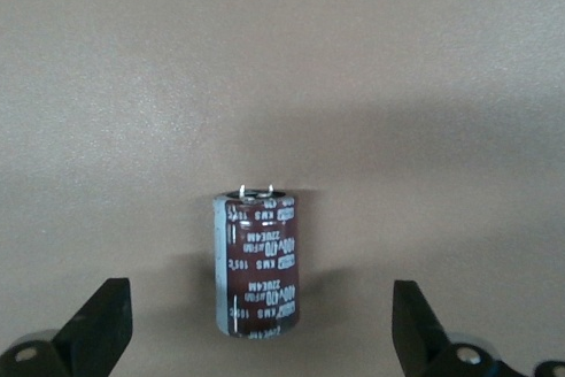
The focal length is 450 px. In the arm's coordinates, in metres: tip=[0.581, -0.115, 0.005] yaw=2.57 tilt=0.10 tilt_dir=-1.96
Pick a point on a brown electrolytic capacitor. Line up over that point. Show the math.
Brown electrolytic capacitor: pixel (260, 262)
Going straight down, the gripper lands at: (261, 304)
Offset right in the image ≈ 0.001 m
Offset up in the image ≈ 0.020 m
Image right, in the arm's axes = (cos(yaw), sin(yaw)) = (cos(2.57), sin(2.57)) = (-0.841, 0.541)
Image up, in the arm's axes = (-sin(yaw), cos(yaw)) = (-0.541, -0.841)
Move = offset right × image right + offset up × image up = 0.001 × (-0.841, 0.541) + 0.020 × (-0.541, -0.841) = (-0.012, -0.016) m
Target = tip + move = (0.581, -0.115) + (-0.012, -0.016) = (0.569, -0.131) m
Length of the move = √((-0.012)² + (-0.016)²) = 0.02000 m
Lined up to begin with (within 0.02 m)? 0.02000 ≥ 0.02, so no
